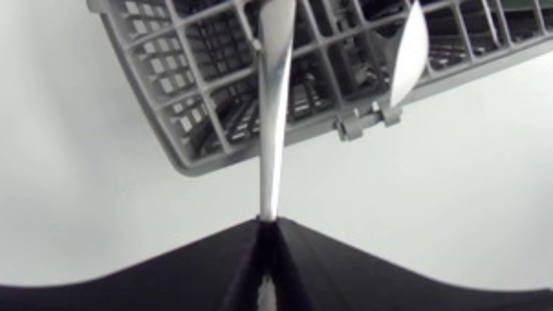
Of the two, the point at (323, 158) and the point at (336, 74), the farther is the point at (323, 158).
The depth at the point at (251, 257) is 3 in.
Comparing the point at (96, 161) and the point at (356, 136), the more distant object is the point at (96, 161).
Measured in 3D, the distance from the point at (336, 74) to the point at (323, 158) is 5 in.
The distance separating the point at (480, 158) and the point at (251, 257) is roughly 8 in.
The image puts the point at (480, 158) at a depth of 9 in.
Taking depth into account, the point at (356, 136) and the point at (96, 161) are 8 in apart.
